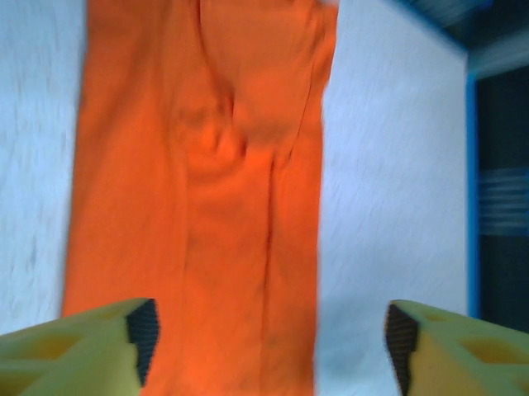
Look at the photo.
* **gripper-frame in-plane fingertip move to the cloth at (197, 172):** left: 6.8 centimetres, down: 4.4 centimetres
